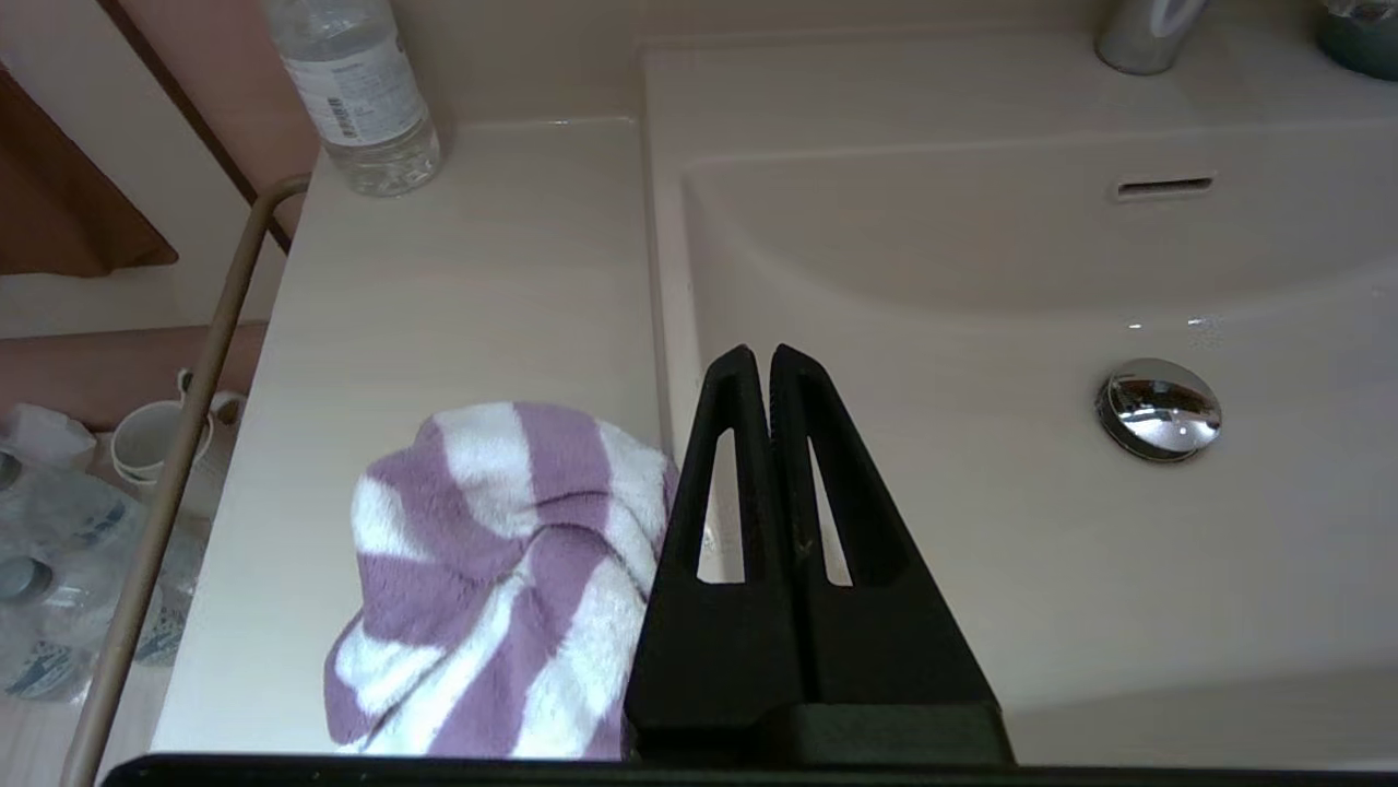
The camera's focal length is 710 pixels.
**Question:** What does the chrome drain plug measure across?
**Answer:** 6.4 cm

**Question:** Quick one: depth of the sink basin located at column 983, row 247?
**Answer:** 45.0 cm

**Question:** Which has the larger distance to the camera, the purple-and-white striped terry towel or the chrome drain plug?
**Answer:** the chrome drain plug

